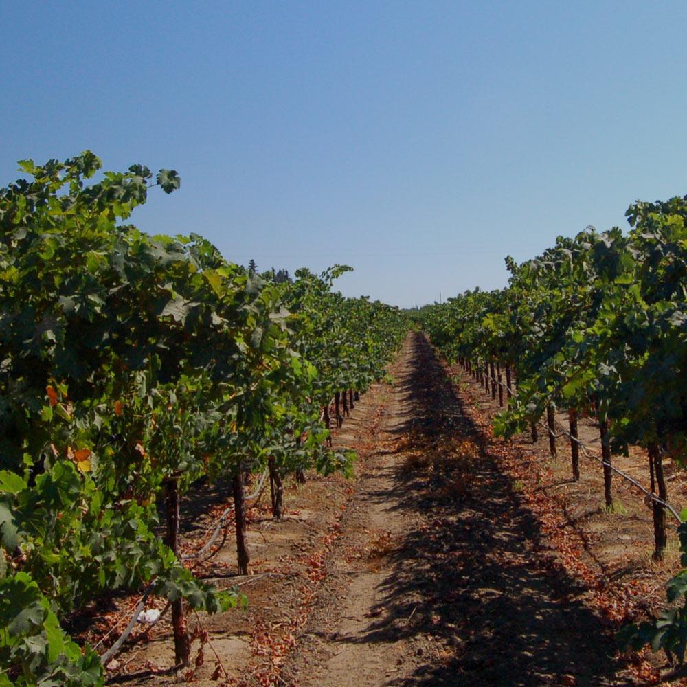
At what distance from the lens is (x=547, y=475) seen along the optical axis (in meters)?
15.1

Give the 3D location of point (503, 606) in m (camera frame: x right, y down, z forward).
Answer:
(1.91, 3.15, 8.27)

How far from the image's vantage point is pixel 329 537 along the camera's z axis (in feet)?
38.9

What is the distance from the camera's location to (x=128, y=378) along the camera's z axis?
423 cm

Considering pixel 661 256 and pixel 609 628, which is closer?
pixel 661 256

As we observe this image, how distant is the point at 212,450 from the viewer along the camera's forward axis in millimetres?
7539

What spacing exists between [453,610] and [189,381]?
4511mm

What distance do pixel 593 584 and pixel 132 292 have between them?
7657mm

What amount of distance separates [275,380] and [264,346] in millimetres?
237

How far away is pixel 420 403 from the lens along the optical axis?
29156 millimetres

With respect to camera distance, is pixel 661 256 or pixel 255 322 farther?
pixel 661 256

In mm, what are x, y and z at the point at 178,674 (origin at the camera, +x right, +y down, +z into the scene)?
(-1579, 3180, 6641)

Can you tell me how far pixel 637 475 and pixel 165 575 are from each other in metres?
12.8

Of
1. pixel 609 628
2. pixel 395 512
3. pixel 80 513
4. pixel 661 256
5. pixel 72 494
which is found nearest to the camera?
pixel 72 494

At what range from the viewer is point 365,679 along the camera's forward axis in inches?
269

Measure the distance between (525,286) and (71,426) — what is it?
1361 centimetres

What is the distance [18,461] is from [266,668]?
4.66m

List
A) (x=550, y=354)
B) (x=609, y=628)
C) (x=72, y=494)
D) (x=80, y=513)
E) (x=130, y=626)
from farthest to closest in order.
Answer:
(x=550, y=354)
(x=609, y=628)
(x=130, y=626)
(x=80, y=513)
(x=72, y=494)

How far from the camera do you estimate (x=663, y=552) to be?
9.04 metres

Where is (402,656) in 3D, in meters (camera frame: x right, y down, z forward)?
(0.61, 3.26, 7.21)

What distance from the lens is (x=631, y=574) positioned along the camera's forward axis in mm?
8805

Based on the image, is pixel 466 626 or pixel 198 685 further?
pixel 466 626

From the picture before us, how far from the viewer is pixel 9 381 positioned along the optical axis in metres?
3.43
